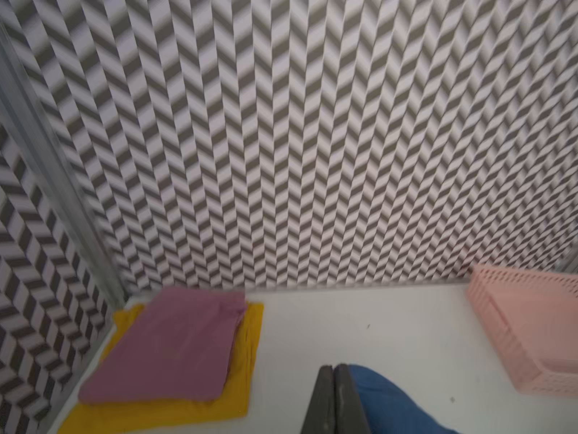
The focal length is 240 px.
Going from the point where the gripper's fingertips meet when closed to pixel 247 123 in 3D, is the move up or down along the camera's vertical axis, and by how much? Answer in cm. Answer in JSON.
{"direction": "up", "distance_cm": 19.4}

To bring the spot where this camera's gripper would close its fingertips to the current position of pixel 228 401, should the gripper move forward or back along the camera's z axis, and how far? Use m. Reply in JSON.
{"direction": "forward", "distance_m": 0.282}

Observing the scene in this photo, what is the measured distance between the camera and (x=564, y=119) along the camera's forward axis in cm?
40.9

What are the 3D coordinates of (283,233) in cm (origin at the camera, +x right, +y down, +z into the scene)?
(-0.7, 3.5, 52.7)

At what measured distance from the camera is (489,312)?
19.33 inches

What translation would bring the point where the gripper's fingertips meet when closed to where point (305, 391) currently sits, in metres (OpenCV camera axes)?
(0.019, 0.225, 0.312)

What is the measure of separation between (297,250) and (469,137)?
400mm

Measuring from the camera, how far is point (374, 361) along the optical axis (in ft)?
1.458

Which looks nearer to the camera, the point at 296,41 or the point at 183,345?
the point at 296,41

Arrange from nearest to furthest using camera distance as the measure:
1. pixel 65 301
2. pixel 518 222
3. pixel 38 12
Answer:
pixel 38 12
pixel 65 301
pixel 518 222

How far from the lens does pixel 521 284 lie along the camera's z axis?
0.550 meters

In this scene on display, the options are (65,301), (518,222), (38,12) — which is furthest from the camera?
(518,222)

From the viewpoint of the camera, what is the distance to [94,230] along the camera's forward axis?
482mm

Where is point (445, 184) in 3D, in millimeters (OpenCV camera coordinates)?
(327, -63, 477)

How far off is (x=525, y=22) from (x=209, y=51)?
459 mm

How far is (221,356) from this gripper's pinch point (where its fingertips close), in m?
0.371

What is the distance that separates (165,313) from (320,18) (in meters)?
0.503

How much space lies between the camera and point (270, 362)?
44.5cm

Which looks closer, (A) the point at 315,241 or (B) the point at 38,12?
(B) the point at 38,12

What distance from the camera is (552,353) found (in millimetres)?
448

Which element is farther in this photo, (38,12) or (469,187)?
(469,187)

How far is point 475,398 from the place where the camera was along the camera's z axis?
1.276ft

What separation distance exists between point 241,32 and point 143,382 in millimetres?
477

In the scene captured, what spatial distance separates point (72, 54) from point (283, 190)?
33.0 cm

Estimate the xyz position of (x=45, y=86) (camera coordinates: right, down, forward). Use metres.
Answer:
(-0.322, -0.162, 0.369)

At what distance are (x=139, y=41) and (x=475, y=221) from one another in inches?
27.23

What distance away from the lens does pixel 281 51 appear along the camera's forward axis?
351 mm
